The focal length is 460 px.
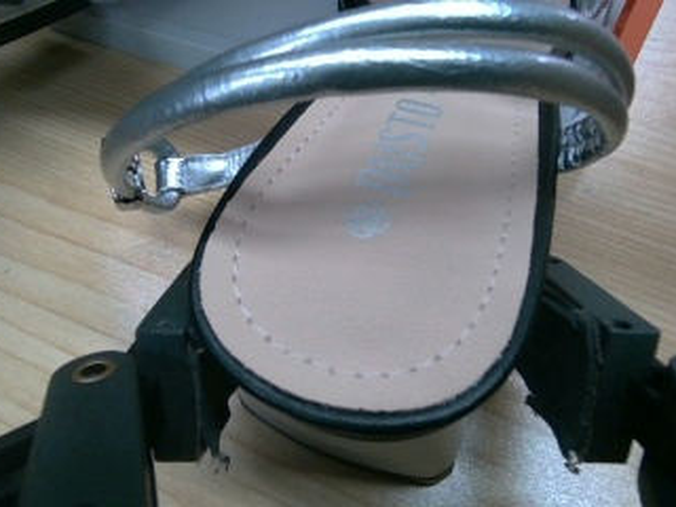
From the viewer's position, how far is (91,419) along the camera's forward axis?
5.2 cm

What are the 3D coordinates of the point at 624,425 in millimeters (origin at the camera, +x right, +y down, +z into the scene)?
(41, 25, 66)

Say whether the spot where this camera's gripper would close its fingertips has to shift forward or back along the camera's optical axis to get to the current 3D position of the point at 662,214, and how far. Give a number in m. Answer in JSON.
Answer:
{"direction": "forward", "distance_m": 0.021}

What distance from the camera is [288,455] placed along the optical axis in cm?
10.1

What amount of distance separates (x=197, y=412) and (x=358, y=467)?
0.163 feet

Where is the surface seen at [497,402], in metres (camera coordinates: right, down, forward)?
(0.037, 0.035, 0.107)

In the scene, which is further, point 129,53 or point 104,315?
point 129,53

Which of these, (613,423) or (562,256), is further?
(562,256)

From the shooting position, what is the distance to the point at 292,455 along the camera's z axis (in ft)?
0.333

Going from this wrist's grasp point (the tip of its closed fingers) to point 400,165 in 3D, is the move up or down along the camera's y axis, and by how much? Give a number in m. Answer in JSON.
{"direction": "up", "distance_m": 0.020}

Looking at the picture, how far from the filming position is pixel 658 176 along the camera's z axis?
0.462 ft

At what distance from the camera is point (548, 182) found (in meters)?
0.068

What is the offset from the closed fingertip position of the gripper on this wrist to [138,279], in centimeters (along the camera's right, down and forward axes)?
(-6.3, 0.1, 1.4)

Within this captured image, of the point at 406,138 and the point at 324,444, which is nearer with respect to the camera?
the point at 406,138

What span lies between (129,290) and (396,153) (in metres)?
0.088

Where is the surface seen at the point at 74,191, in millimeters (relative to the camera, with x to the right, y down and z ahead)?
(-84, -20, 145)

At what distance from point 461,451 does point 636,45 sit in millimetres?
128

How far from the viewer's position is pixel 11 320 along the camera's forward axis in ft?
0.397

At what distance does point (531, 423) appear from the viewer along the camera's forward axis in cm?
10.4

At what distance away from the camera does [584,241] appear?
5.08 inches

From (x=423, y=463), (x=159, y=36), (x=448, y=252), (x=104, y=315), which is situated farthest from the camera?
(x=159, y=36)

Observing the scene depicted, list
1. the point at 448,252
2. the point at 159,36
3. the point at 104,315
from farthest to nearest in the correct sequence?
1. the point at 159,36
2. the point at 104,315
3. the point at 448,252

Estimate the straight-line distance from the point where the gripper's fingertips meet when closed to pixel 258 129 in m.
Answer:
0.075

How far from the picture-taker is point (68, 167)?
151 millimetres

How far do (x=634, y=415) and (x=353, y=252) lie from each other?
0.046 metres

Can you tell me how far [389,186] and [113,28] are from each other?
16.5cm
